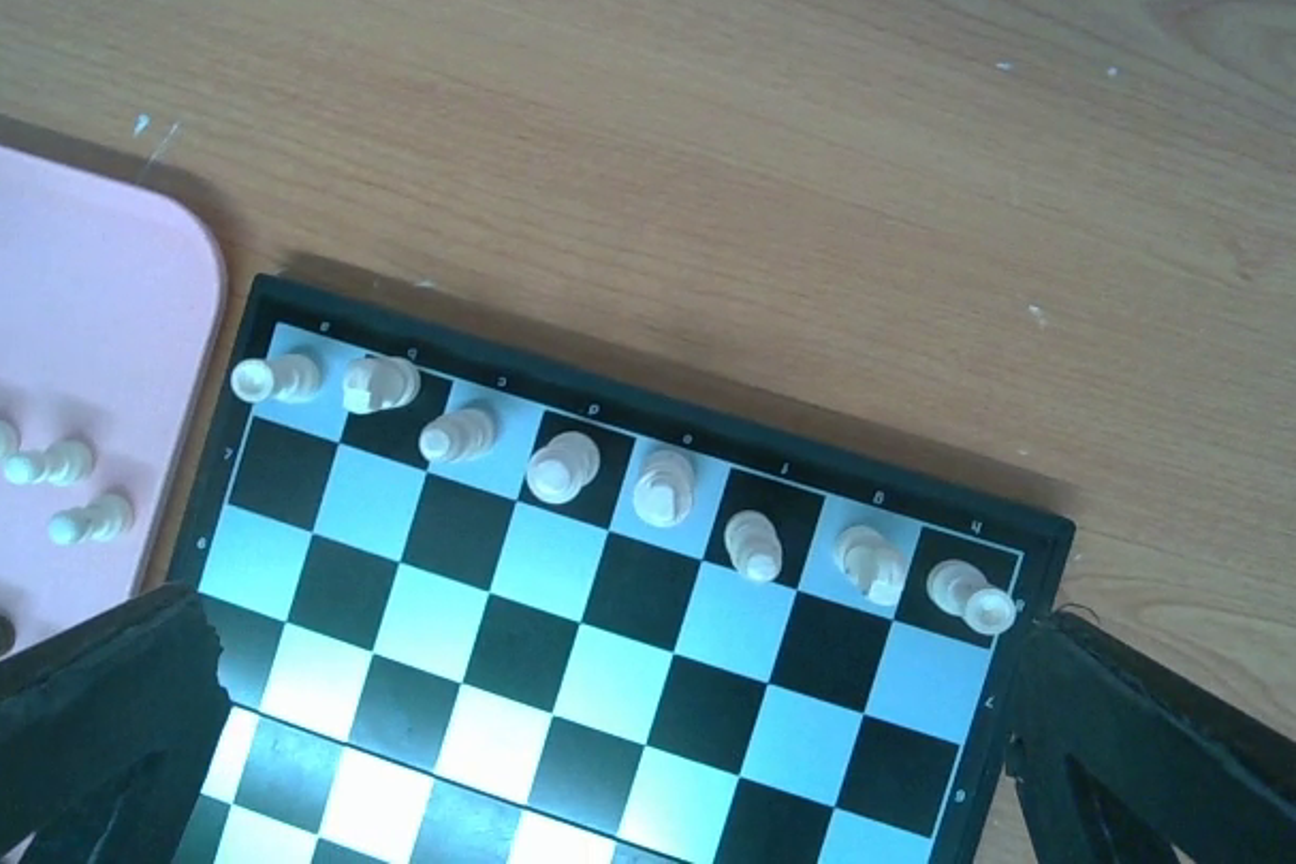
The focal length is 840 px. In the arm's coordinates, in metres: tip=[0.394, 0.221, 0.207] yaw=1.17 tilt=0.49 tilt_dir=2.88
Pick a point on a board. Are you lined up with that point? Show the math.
Board: at (472, 670)
Spot straight below the gripper: (659, 500)
Offset right in the picture ≈ -0.063 m
Offset up in the picture ≈ -0.065 m
Picture right, in the arm's axes = (cos(yaw), sin(yaw)) = (cos(1.17), sin(1.17)) = (0.390, 0.921)
Picture up, in the arm's axes = (-sin(yaw), cos(yaw)) = (-0.921, 0.390)
Move = offset right * picture right + offset up * picture up = -0.063 * (0.390, 0.921) + (-0.065) * (-0.921, 0.390) = (0.035, -0.083) m
Goal = tip + move = (0.394, 0.221) + (0.035, -0.083) = (0.429, 0.138) m
Distance to move = sqrt(0.035^2 + (-0.083)^2) = 0.090 m
Lined up (within 0.02 m)? 0.090 >= 0.02, so no
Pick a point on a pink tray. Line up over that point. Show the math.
Pink tray: at (73, 278)
Spot straight below the gripper: (659, 500)
Offset right in the picture ≈ -0.216 m
Offset up in the picture ≈ 0.067 m
Picture right, in the arm's axes = (cos(yaw), sin(yaw)) = (cos(1.17), sin(1.17)) = (0.390, 0.921)
Picture up, in the arm's axes = (-sin(yaw), cos(yaw)) = (-0.921, 0.390)
Move = offset right * picture right + offset up * picture up = -0.216 * (0.390, 0.921) + 0.067 * (-0.921, 0.390) = (-0.146, -0.173) m
Goal = tip + move = (0.394, 0.221) + (-0.146, -0.173) = (0.248, 0.048) m
Distance to move = sqrt((-0.146)^2 + (-0.173)^2) = 0.226 m
Lined up already (within 0.02 m)? 0.226 >= 0.02, so no
